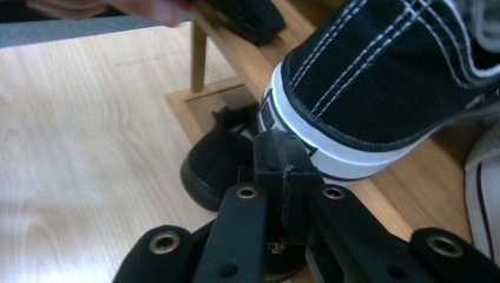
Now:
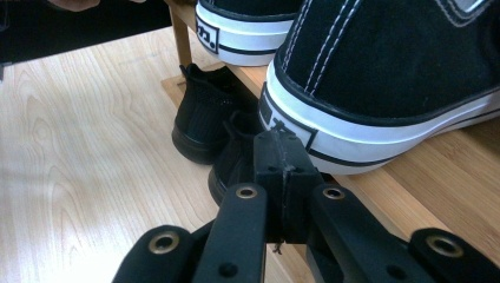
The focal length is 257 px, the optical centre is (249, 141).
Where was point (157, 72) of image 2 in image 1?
[160, 81]
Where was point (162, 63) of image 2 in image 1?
[166, 70]
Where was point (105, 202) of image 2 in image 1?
[94, 251]
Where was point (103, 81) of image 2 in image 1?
[94, 86]
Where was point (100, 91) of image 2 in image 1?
[91, 99]
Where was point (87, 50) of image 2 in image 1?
[76, 41]
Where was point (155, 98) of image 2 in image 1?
[157, 115]
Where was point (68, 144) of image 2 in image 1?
[49, 168]
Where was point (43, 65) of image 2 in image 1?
[18, 55]
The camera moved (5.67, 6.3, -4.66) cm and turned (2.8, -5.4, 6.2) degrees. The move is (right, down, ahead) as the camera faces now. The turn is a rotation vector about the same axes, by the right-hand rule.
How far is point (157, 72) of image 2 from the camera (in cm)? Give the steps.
Same point in image 1: (160, 81)
Lens distortion: small
Corrected for the turn = (160, 81) rotated by (-2.8, 5.4, -6.2) degrees = (182, 104)
Parallax in y = 104 - 72 = 32 px
Pixels from centre = 104 - 141 = -37 px
Depth = (focal length * move down - pixels from centre * move ahead) / parallax = (257 * 6.3 - (-37) * (-4.66)) / 32 = (1619.1 - 172.42) / 32 = 1446.68 / 32 = 45.2 cm
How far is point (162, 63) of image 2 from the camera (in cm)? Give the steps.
Same point in image 1: (166, 70)
Lens distortion: small
Corrected for the turn = (166, 70) rotated by (-2.8, 5.4, -6.2) degrees = (187, 93)
Parallax in y = 93 - 63 = 30 px
Pixels from centre = 93 - 141 = -48 px
Depth = (focal length * move down - pixels from centre * move ahead) / parallax = (257 * 6.3 - (-48) * (-4.66)) / 30 = (1619.1 - 223.68) / 30 = 1395.42 / 30 = 46.5 cm
